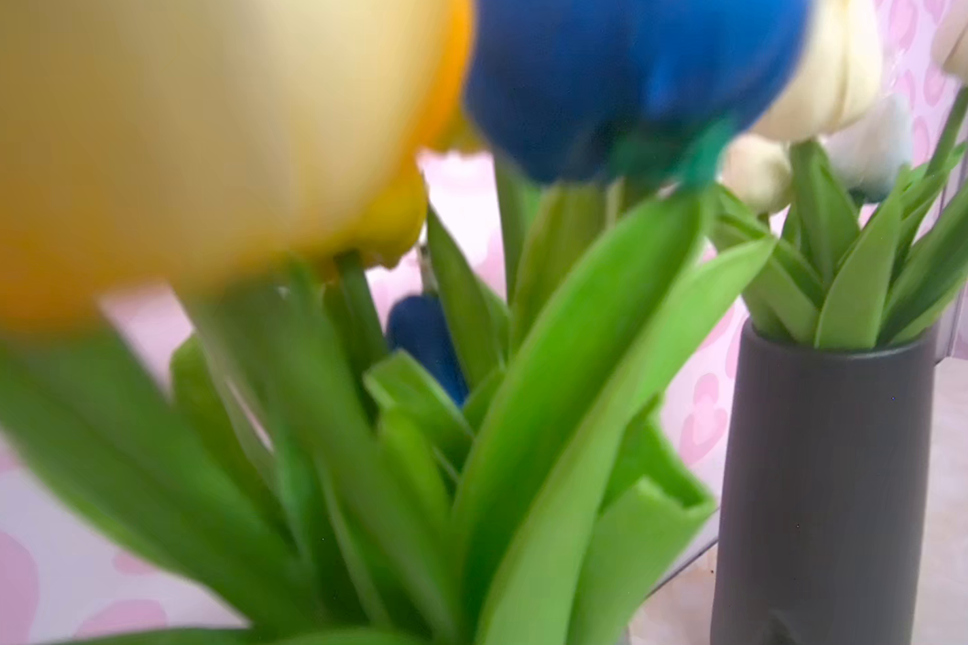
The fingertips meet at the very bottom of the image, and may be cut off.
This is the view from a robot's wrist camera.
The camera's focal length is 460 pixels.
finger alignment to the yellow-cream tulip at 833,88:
7.8 centimetres to the right and 9.7 centimetres up
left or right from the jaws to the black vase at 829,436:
Right
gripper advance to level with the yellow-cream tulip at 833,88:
7.1 centimetres
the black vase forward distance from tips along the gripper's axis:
8.6 centimetres
